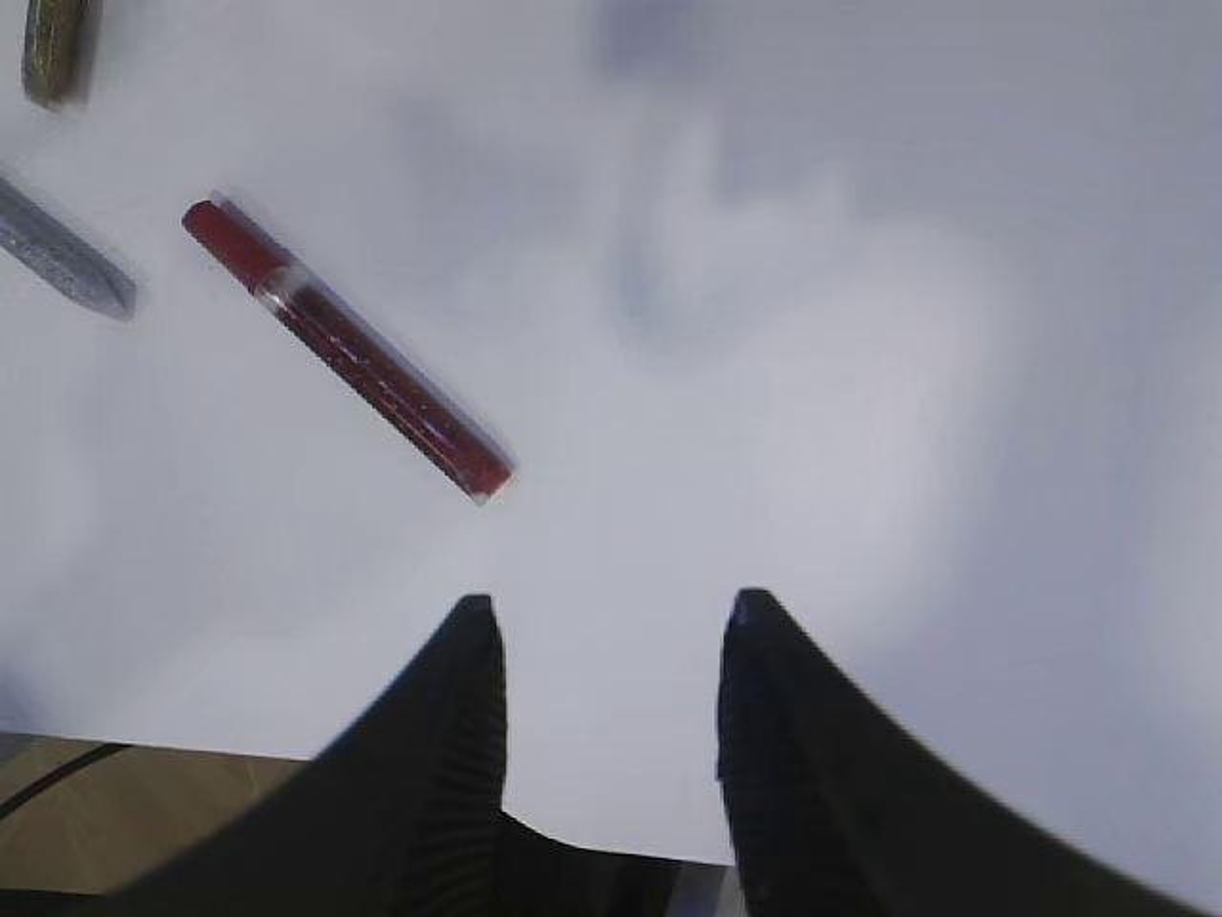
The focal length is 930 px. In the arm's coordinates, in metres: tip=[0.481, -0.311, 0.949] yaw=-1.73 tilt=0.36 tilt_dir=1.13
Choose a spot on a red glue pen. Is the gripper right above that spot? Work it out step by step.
Red glue pen: at (354, 356)
Where the gripper would land: (783, 343)
Offset right in the image: about -0.132 m
Offset up in the image: about -0.012 m
Image right, in the arm's axes = (cos(yaw), sin(yaw)) = (cos(-1.73), sin(-1.73)) = (-0.159, -0.987)
Image up, in the arm's axes = (-sin(yaw), cos(yaw)) = (0.987, -0.159)
Move = offset right * image right + offset up * image up = -0.132 * (-0.159, -0.987) + (-0.012) * (0.987, -0.159) = (0.009, 0.132) m
Target = tip + move = (0.481, -0.311) + (0.009, 0.132) = (0.490, -0.179) m
Distance to move = sqrt(0.009^2 + 0.132^2) = 0.132 m
Lined up (within 0.02 m)? 0.132 >= 0.02, so no
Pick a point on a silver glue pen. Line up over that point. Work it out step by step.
Silver glue pen: at (60, 258)
Where the gripper would land: (783, 343)
Offset right in the image: about -0.245 m
Offset up in the image: about 0.011 m
Image right, in the arm's axes = (cos(yaw), sin(yaw)) = (cos(-1.73), sin(-1.73)) = (-0.159, -0.987)
Image up, in the arm's axes = (-sin(yaw), cos(yaw)) = (0.987, -0.159)
Move = offset right * image right + offset up * image up = -0.245 * (-0.159, -0.987) + 0.011 * (0.987, -0.159) = (0.050, 0.240) m
Target = tip + move = (0.481, -0.311) + (0.050, 0.240) = (0.531, -0.071) m
Distance to move = sqrt(0.050^2 + 0.240^2) = 0.245 m
Lined up before moving (within 0.02 m)? 0.245 >= 0.02, so no
